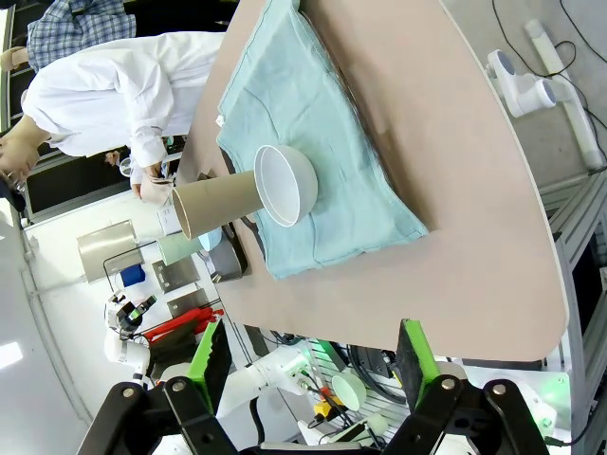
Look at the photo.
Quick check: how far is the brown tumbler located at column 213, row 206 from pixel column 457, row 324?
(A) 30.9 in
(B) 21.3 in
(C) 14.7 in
(C)
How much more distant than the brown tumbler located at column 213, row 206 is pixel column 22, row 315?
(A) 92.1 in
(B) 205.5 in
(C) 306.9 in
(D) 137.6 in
(A)
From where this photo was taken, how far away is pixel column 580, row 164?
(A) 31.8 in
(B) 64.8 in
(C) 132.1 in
(A)
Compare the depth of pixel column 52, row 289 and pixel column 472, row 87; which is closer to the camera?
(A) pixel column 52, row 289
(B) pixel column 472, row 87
(B)
